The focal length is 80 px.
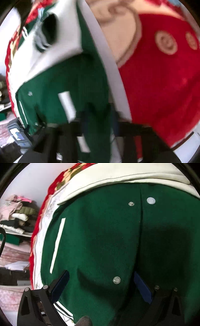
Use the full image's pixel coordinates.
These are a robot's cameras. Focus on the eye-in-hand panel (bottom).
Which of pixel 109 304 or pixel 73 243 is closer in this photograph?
pixel 109 304

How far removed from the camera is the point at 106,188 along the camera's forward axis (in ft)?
0.472

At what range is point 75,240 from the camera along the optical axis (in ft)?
0.499

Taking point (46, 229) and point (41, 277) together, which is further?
point (46, 229)

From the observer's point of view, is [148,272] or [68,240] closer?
[148,272]

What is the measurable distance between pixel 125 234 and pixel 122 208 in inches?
1.88

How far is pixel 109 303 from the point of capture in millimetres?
92

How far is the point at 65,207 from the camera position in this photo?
0.211m

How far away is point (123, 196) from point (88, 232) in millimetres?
97

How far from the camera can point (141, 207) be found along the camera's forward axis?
10.2cm

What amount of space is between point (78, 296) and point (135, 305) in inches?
4.12

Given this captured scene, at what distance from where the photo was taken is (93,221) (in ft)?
0.461

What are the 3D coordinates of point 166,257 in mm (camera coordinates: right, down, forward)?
(89, 16, 73)

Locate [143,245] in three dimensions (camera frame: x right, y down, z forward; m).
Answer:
(0.059, 0.001, 0.094)

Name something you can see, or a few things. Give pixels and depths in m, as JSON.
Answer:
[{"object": "green jacket", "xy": [100, 238], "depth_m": 0.126}]

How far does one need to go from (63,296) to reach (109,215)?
20.7 centimetres

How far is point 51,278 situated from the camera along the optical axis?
173 millimetres

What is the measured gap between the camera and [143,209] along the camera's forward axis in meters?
0.100
